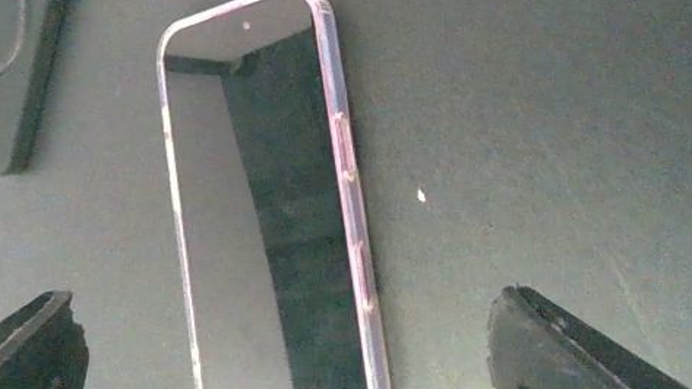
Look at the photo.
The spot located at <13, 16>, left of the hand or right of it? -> Left
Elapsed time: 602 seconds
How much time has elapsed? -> 602 seconds have elapsed.
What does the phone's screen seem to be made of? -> Glass
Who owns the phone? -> Can't tell from the photo
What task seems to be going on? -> The gripper seems to be positioned over a phone, perhaps to pick it up.
